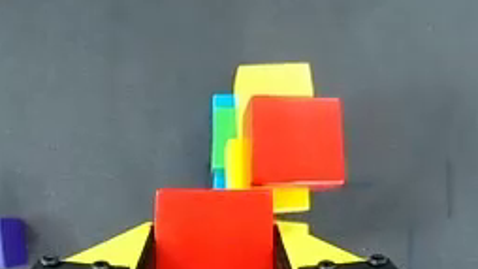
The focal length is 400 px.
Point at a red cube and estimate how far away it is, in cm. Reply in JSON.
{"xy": [294, 134], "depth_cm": 12.5}
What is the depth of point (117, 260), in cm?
8.5
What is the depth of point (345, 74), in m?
0.260
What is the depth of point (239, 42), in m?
0.265
